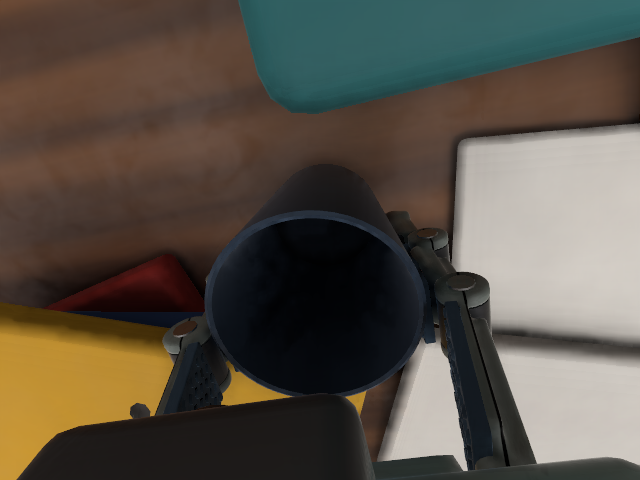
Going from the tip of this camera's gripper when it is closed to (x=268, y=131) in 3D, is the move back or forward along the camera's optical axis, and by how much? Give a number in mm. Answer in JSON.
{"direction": "forward", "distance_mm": 43}

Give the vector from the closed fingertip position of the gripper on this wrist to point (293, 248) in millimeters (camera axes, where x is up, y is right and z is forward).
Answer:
(6, -19, 27)

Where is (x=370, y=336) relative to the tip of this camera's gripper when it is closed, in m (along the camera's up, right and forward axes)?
(-0.026, 0.015, -0.035)

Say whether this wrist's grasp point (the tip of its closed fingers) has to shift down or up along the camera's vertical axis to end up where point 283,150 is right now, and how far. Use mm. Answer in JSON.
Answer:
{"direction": "up", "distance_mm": 66}

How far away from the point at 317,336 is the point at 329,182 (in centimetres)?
6.3

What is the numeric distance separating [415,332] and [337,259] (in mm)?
94

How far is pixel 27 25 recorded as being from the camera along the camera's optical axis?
0.200 m

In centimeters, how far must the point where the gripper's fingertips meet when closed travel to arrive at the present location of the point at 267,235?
3.3

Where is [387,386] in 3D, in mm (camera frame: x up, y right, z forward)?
(-117, 54, 284)

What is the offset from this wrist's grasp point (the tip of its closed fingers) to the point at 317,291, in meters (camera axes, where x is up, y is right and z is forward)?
(-0.015, -0.005, 0.006)

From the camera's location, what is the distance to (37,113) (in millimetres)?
218

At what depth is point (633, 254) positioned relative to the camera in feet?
0.726

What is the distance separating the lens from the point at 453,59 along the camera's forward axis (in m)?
0.038

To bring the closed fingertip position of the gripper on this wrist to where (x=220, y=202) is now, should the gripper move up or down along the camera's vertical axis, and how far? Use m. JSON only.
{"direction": "up", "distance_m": 0.036}

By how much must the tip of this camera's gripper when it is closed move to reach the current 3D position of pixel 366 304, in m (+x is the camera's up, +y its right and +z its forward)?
(-0.017, 0.016, -0.017)

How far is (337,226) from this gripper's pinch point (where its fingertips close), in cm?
2.8

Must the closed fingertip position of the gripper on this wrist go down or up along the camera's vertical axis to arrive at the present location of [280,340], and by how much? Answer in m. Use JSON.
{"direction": "down", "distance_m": 0.029}

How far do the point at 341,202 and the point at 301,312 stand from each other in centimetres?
6.9

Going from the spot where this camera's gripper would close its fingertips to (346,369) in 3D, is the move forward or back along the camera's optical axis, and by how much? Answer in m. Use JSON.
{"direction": "back", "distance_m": 0.043}

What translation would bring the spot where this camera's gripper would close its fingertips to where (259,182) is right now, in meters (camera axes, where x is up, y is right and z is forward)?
(0.048, -0.043, 0.055)
